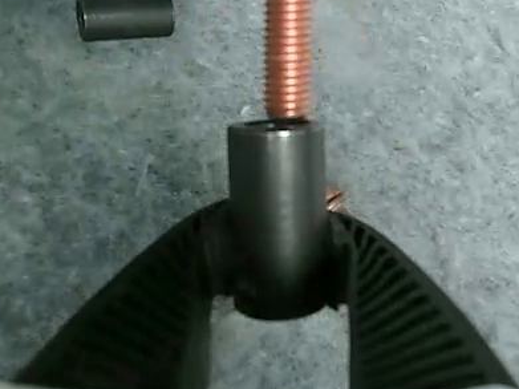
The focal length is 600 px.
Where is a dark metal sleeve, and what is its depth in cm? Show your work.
Location: (140, 13)
Edges: (77, 17), (173, 14)
Size in pixels = √((173 - 77)² + (17 - 14)²) = 96 px
Physical size ≈ 3.4 cm
Depth = focal length · physical size / size in pixels = 600 · 3.4 / 96 = 21.2 cm
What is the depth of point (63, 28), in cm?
22.0
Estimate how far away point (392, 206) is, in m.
0.225
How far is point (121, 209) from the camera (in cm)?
18.8
